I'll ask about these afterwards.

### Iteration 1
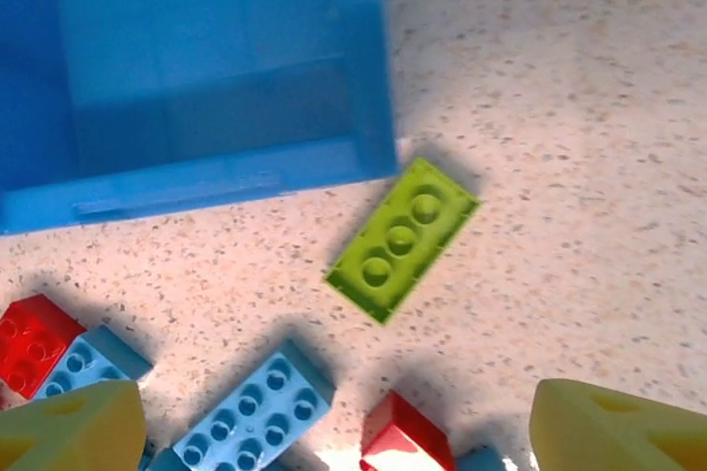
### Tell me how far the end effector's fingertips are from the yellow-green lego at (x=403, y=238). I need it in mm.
Roughly 128 mm


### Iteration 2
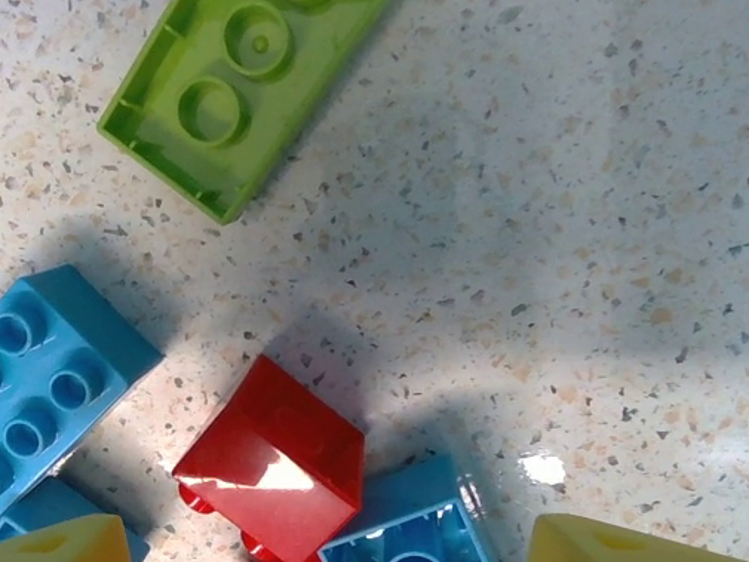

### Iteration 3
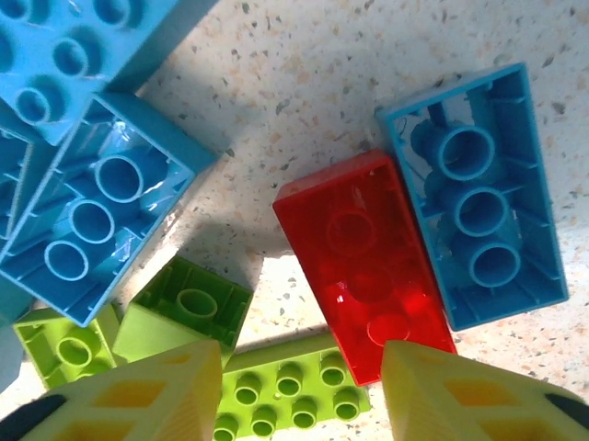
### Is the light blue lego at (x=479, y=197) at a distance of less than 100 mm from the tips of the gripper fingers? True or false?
True

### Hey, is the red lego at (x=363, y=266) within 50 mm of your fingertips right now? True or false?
True


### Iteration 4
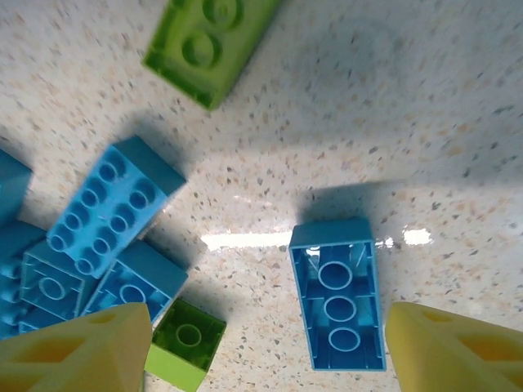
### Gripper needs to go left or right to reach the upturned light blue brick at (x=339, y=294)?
Right

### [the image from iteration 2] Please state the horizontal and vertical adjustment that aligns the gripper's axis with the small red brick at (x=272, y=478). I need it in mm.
10 mm left and 0 mm up


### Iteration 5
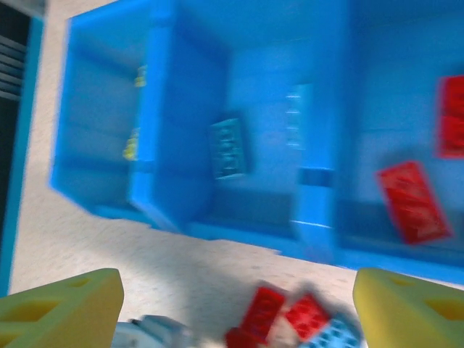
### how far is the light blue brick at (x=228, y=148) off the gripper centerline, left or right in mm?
7 mm left


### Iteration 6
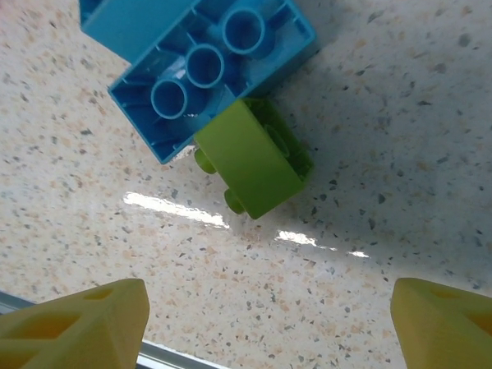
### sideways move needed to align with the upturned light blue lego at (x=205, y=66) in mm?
21 mm left

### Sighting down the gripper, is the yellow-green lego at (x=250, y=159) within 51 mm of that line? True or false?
True

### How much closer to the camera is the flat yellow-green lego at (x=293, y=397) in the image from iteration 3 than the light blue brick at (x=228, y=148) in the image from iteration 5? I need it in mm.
182 mm

